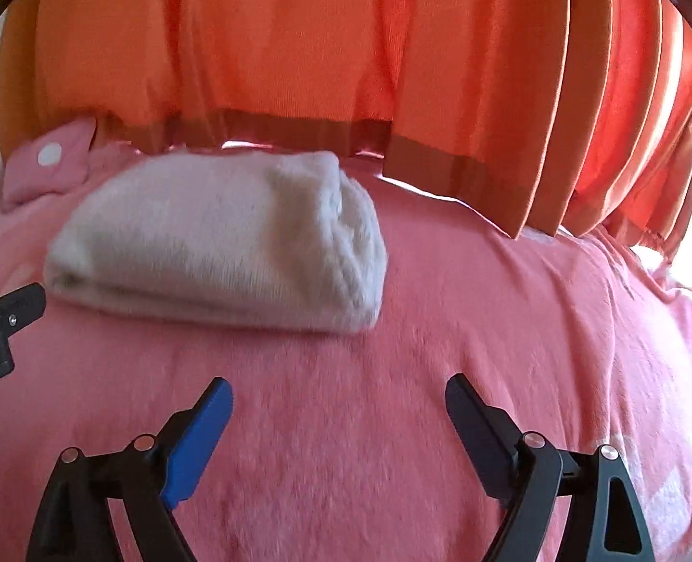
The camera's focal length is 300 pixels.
Prompt: Tell me if the blanket at <580, 363> is beyond 100 millimetres from the camera.
Response: Yep

Prompt: Tell me if the surface at <437, 371> is beyond 300 millimetres from the camera.
Response: Nope

Prompt: Tell me if the surface at <145, 98> is beyond 800 millimetres from the camera.
Response: Nope

Prompt: Tell me if the surface at <297, 369> is beyond 90 millimetres from the camera.
Response: Yep

